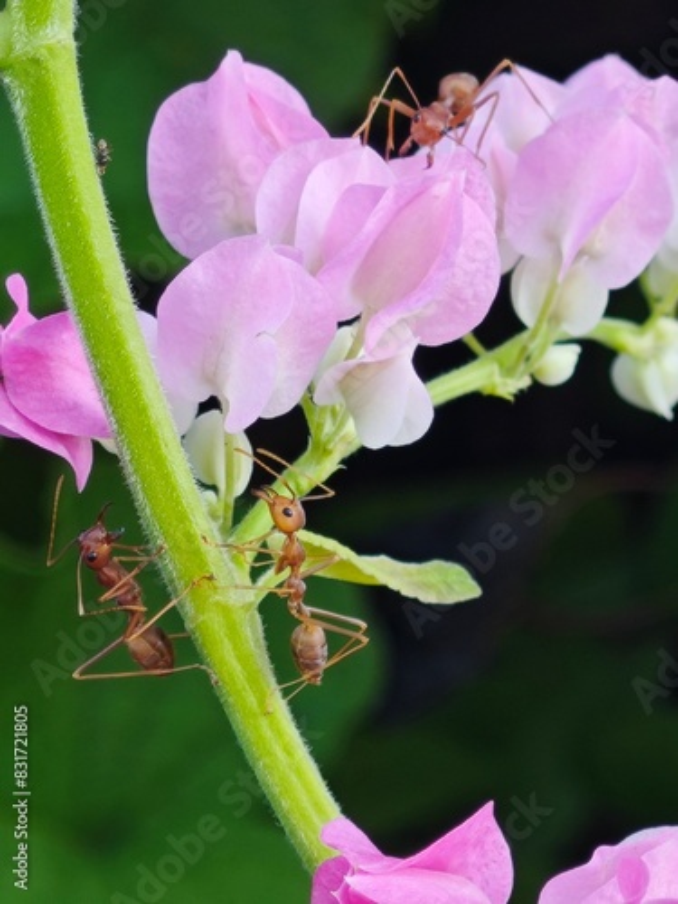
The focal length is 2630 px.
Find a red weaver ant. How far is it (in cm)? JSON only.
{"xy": [297, 584], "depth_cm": 11.5}
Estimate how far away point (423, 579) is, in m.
0.118
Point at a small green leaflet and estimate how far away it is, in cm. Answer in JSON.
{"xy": [393, 572], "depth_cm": 11.7}
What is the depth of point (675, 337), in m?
0.145
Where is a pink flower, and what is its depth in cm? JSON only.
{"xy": [407, 291], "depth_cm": 11.5}
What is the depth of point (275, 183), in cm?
11.6
